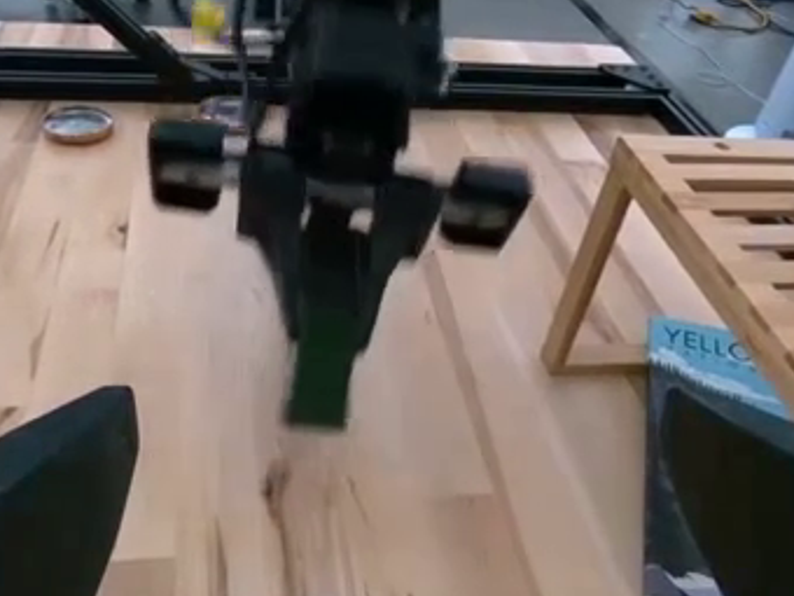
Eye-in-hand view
left/right shift for the tin located at (323, 368):
left: 1.7cm
the tin located at (323, 368) forward offset from the gripper tips along the gripper's pointing direction:
20.7cm
